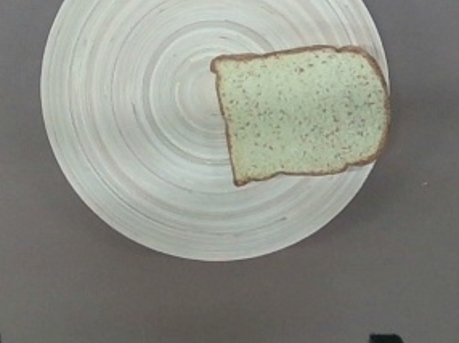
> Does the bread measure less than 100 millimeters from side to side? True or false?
false
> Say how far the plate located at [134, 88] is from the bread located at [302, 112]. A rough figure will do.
approximately 152 millimeters
